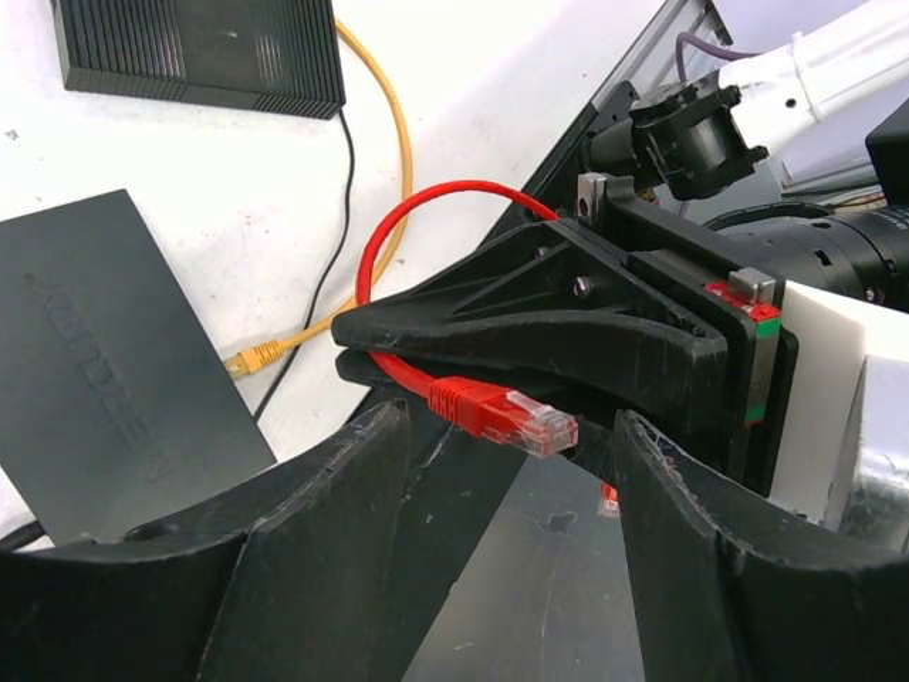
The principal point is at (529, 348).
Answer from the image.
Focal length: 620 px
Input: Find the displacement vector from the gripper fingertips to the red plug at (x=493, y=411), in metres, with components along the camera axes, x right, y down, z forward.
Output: (-0.003, -0.003, -0.008)
